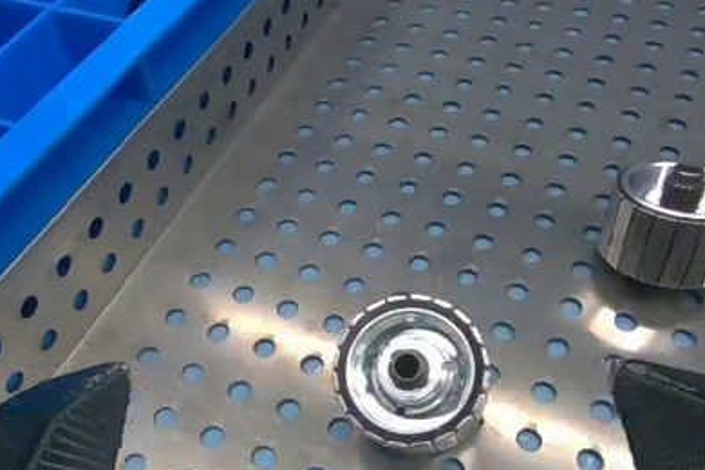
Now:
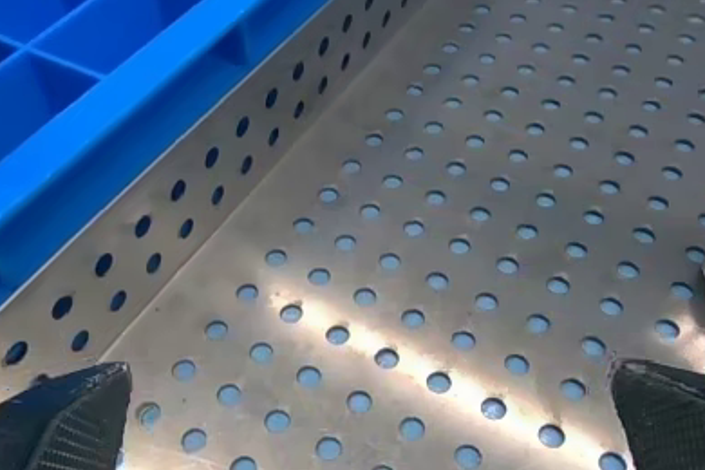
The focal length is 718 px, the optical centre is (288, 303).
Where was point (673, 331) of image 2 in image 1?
[576, 308]
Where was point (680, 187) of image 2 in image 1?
[575, 172]
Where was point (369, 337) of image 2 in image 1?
[294, 346]
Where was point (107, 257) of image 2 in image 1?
[32, 299]
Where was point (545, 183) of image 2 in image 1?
[450, 182]
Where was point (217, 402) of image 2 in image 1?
[154, 425]
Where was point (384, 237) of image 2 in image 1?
[302, 250]
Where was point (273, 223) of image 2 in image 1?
[196, 247]
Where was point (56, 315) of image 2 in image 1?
out of view
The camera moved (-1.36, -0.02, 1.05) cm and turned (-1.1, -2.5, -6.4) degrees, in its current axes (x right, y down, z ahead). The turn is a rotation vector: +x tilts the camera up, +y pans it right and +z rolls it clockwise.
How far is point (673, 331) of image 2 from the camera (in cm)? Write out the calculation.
Match in image 1: (576, 308)
Lens distortion: small
Without the rotation = (576, 308) rotated by (1.1, 2.5, 6.4) degrees = (611, 329)
Shift in x = 611 - 673 = -62 px
Pixels from centre = 611 - 288 = 323 px
Depth = (focal length × move right - pixels from centre × move ahead) / shift = (718 × (-1.36) - 323 × 1.05) / (-62) = (-976.48 - 339.15) / (-62) = -1315.63 / (-62) = 21.2 cm
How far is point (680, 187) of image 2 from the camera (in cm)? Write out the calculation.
Match in image 1: (575, 172)
Lens distortion: small
Without the rotation = (575, 172) rotated by (1.1, 2.5, 6.4) degrees = (627, 190)
Shift in x = 627 - 680 = -53 px
Pixels from centre = 627 - 288 = 339 px
Depth = (focal length × move right - pixels from centre × move ahead) / shift = (718 × (-1.36) - 339 × 1.05) / (-53) = (-976.48 - 355.95) / (-53) = -1332.43 / (-53) = 25.1 cm
